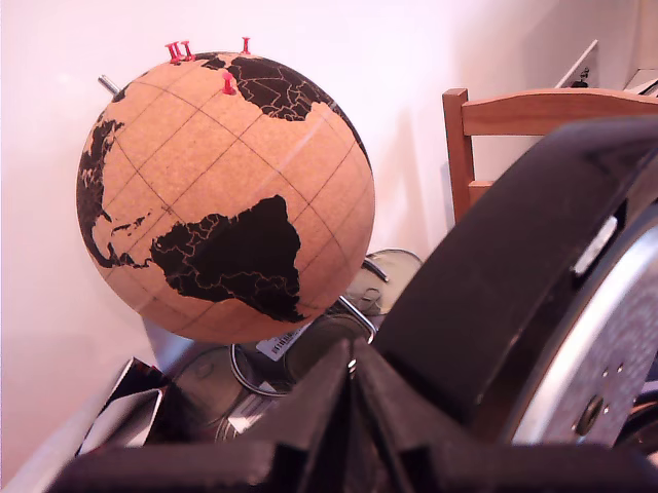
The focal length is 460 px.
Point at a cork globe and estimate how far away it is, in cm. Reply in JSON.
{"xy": [221, 195], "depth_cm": 30.2}
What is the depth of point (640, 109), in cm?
56.5
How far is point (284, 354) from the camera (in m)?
0.511
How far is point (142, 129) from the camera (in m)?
0.307
